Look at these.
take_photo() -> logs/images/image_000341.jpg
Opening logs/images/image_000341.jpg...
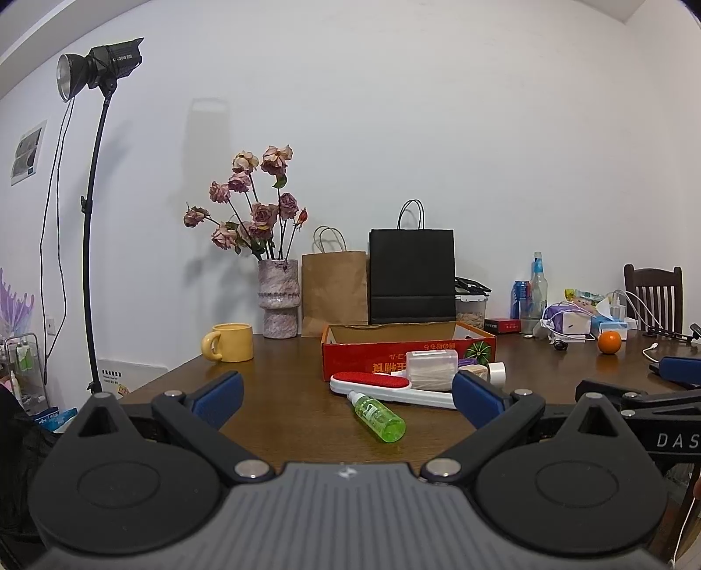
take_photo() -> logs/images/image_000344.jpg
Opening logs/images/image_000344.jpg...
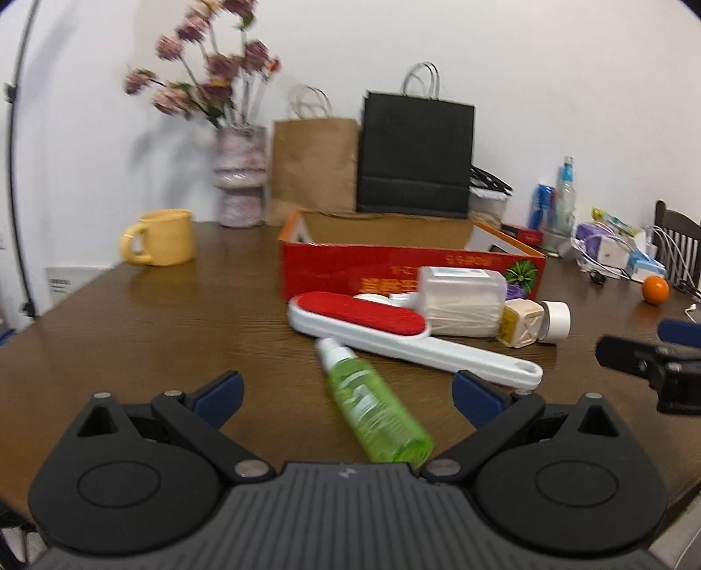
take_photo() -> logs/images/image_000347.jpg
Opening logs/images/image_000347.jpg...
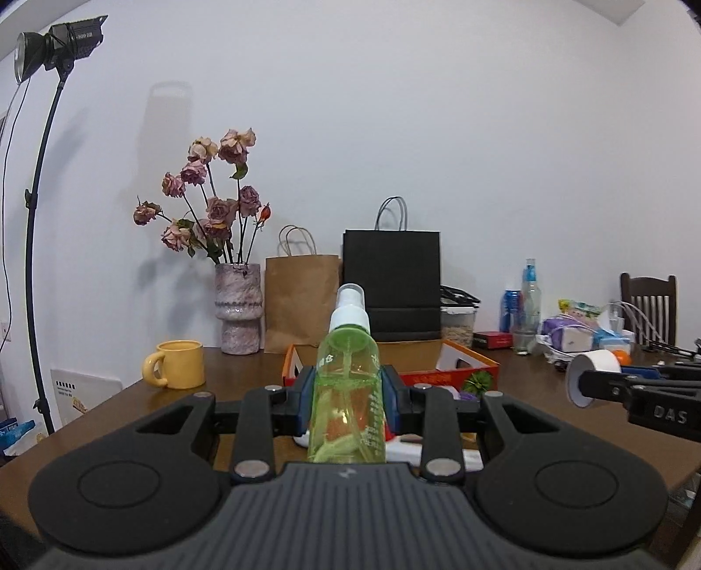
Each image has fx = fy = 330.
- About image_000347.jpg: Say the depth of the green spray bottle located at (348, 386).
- 127 mm.
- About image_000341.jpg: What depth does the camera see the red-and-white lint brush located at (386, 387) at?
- 464 mm.
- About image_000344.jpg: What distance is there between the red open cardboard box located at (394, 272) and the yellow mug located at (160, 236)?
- 358 mm.
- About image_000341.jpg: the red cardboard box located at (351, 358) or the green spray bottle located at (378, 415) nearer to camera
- The green spray bottle.
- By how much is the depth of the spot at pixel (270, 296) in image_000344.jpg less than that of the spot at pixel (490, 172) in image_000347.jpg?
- 553 mm.
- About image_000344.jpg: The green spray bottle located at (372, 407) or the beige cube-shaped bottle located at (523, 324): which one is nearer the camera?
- The green spray bottle.
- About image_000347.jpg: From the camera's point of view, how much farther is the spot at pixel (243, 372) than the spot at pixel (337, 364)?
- 530 mm.
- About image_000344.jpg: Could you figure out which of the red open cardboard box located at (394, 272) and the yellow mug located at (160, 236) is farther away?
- The yellow mug.
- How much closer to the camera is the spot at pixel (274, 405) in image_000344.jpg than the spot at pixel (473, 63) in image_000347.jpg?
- 697 mm.
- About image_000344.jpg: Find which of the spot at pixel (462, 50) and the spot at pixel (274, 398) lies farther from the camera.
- The spot at pixel (462, 50).
